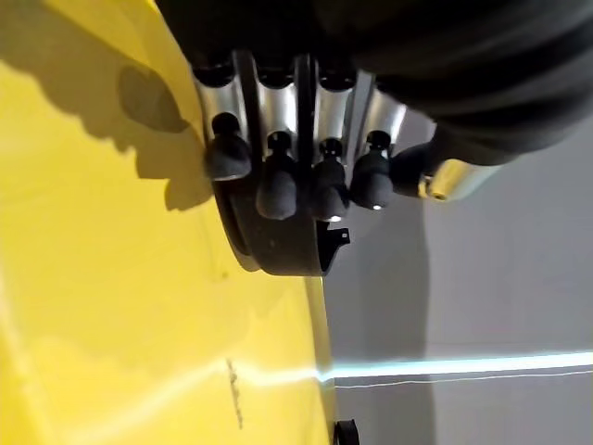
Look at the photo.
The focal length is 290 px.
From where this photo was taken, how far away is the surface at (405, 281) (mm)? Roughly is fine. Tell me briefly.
838 mm.

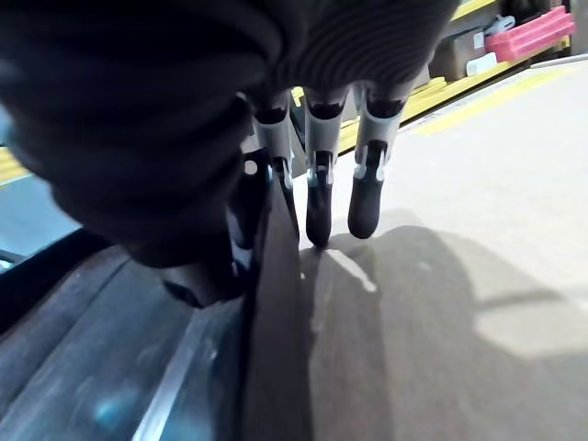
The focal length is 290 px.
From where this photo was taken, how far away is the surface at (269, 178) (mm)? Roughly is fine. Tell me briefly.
98 mm.

